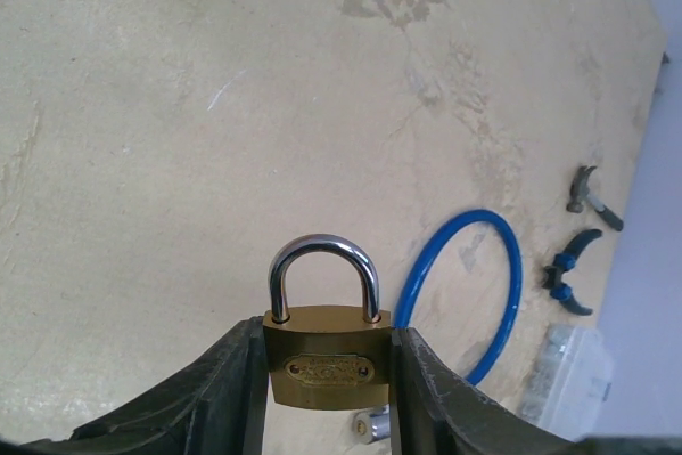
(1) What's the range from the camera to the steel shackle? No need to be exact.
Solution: around 13 centimetres
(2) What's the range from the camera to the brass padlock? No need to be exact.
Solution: around 13 centimetres
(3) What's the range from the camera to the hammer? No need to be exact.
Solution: around 60 centimetres
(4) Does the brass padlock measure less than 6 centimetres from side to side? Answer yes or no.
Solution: yes
